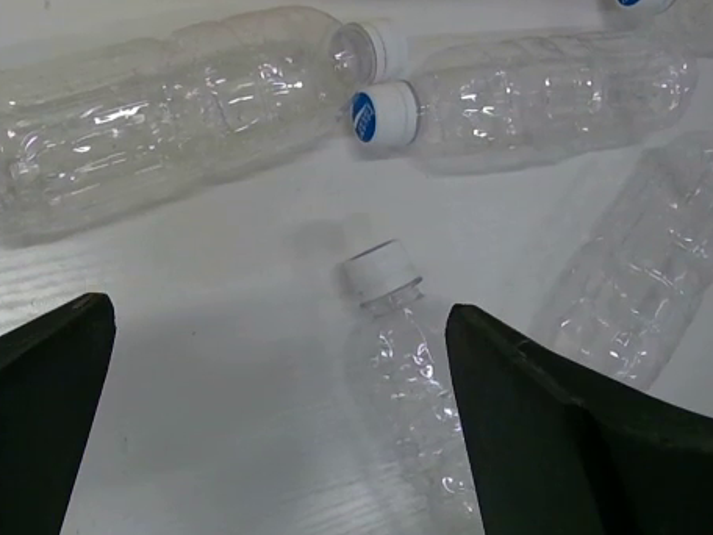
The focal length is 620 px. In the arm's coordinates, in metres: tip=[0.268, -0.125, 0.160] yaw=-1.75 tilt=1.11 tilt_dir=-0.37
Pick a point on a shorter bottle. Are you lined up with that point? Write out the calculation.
Shorter bottle: pixel (619, 308)
Going straight down, the gripper lands at: (174, 335)
Gap right in the picture: about 0.275 m
Gap up in the picture: about 0.023 m
Picture right, in the arm's axes = (cos(yaw), sin(yaw)) = (cos(-1.75), sin(-1.75)) = (-0.178, -0.984)
Picture up, in the arm's axes = (-sin(yaw), cos(yaw)) = (0.984, -0.178)
Move = gap right * picture right + gap up * picture up = 0.275 * (-0.178, -0.984) + 0.023 * (0.984, -0.178) = (-0.026, -0.275) m
Target = tip + move = (0.268, -0.125) + (-0.026, -0.275) = (0.242, -0.400) m
Distance to move = sqrt((-0.026)^2 + (-0.275)^2) = 0.276 m
Lined up (within 0.02 m)? 0.276 >= 0.02, so no
